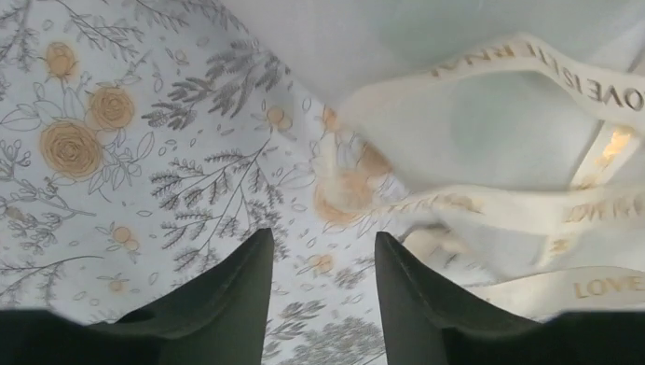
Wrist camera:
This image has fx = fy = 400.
- How far off is pixel <318, 110> from whoever took this picture? I need it in inches. Number only.
= 10.2
- Of pixel <132, 8> and pixel <350, 235>, which has the smaller depth?
= pixel <132, 8>
- depth of pixel <244, 326>
I need it in inches. Number only.
= 3.8
